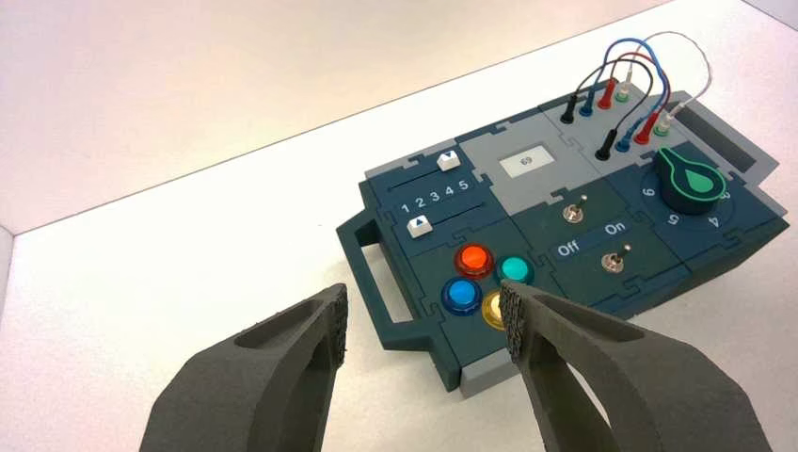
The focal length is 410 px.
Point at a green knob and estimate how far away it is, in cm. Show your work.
Position in the image: (694, 183)
Opposite edges: (674, 209), (695, 162)
Apparent size = sqrt((695 - 674)^2 + (209 - 162)^2) = 51 px
Physical size: about 4.5 cm
Distance = focal length * physical size / apparent size = 410 * 4.5 / 51 = 36.2 cm
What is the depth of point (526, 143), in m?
0.407
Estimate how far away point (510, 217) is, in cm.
36.2
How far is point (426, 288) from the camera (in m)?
0.333
